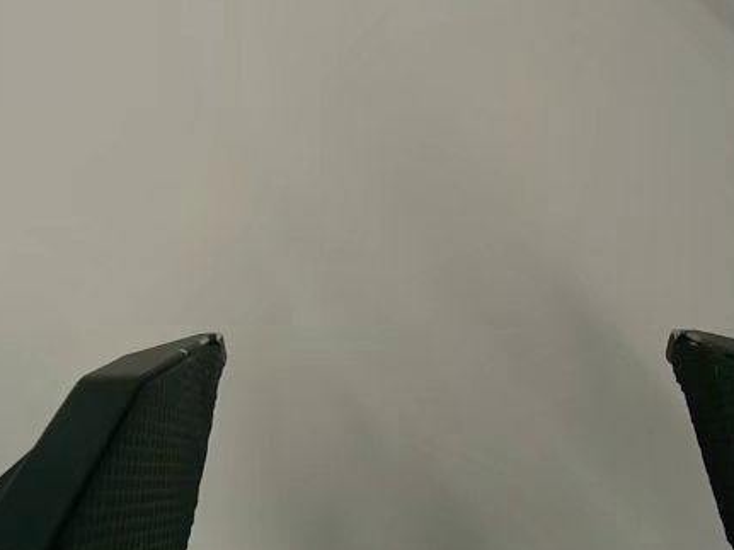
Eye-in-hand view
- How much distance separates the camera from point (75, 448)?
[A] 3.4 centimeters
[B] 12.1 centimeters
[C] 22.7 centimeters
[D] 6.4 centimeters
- D
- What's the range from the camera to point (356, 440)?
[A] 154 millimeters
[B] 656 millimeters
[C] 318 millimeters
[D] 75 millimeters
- A
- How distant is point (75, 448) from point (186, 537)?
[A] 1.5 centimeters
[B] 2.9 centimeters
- B
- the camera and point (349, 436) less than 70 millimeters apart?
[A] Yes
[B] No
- B
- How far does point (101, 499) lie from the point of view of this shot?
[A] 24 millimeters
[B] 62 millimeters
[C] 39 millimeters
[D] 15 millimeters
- B
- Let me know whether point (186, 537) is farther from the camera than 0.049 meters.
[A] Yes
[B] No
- A
